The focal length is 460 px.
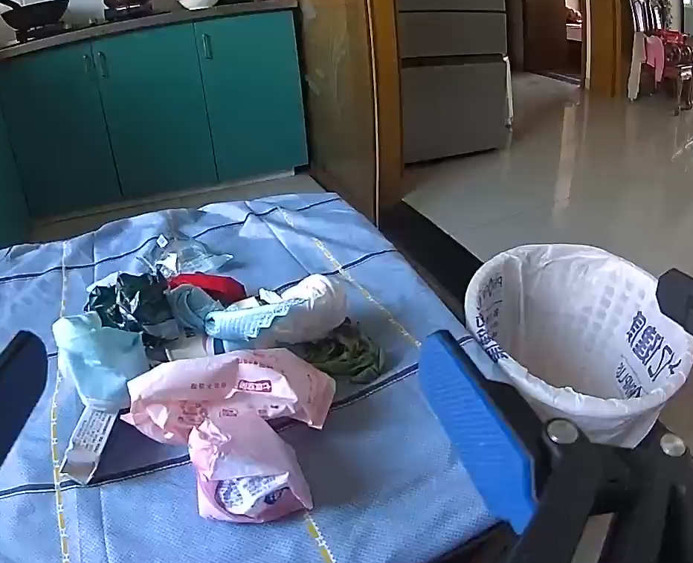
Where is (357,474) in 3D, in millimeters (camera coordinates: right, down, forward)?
(14, 135, 304)

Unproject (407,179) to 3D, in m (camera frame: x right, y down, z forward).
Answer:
(0.287, -0.449, 2.032)

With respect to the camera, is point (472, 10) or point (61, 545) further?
point (472, 10)

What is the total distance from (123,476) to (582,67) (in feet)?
16.159

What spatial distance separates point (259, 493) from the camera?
243 millimetres

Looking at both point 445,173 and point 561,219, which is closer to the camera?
point 561,219

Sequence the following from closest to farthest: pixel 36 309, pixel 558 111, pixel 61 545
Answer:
pixel 61 545 → pixel 36 309 → pixel 558 111

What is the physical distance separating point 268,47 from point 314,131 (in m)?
0.424

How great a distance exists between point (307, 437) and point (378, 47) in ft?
4.104

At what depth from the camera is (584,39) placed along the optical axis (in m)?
3.677

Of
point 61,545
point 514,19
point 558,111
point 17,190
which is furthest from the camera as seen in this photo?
point 514,19

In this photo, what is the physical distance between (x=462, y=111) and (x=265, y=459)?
2.124 metres

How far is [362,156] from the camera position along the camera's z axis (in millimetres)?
1560

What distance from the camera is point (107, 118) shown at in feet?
5.156

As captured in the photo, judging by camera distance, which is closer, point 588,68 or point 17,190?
point 17,190

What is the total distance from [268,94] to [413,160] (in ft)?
2.412

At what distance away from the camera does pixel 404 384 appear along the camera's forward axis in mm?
377

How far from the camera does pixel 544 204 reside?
71.46 inches

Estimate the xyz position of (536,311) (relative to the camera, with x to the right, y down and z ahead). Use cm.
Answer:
(26.9, 4.9, 60.5)

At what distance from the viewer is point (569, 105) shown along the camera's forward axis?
3.282 meters

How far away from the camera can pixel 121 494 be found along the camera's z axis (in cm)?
27.3

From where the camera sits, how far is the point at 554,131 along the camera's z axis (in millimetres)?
2673

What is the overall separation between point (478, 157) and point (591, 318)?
1.847m
